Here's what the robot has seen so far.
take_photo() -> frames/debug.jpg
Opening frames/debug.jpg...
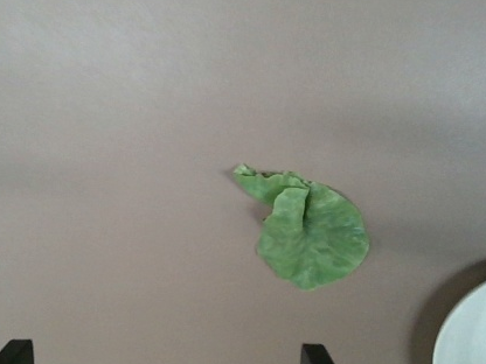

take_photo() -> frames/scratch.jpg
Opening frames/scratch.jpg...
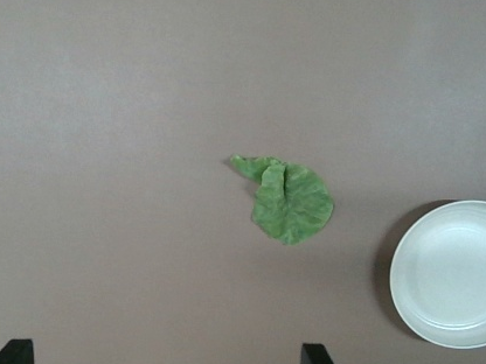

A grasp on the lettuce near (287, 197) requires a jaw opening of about 0.095 m.
